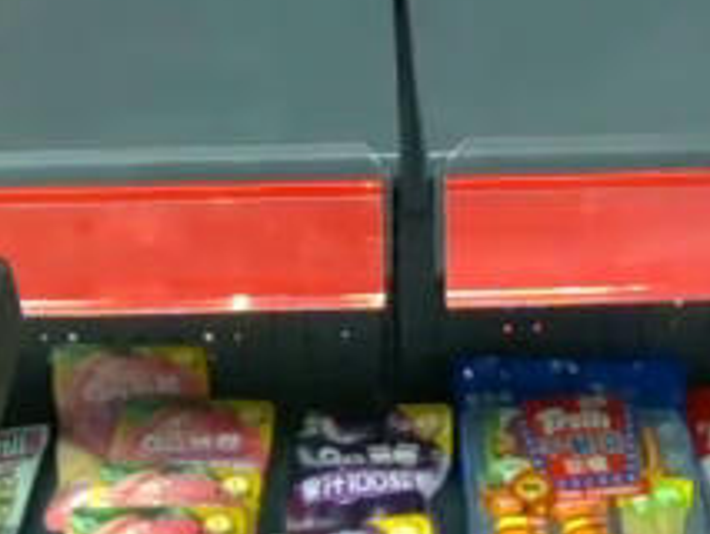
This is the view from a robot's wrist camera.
### camera distance: pixel (491, 21) less than pixel (525, 382)? Answer yes or no.
Yes

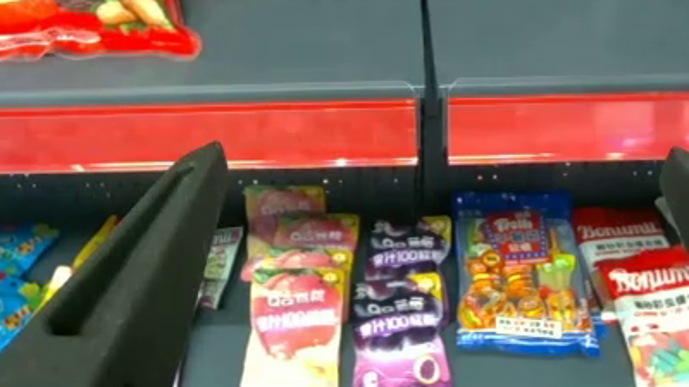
### camera distance: pixel (76, 110) less than pixel (471, 250)? Answer yes or no.
Yes

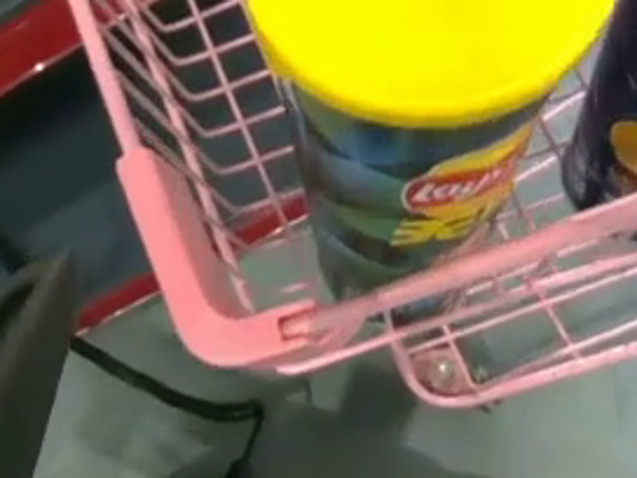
### camera distance: pixel (314, 460) less than pixel (19, 8)? Answer yes or no.
No

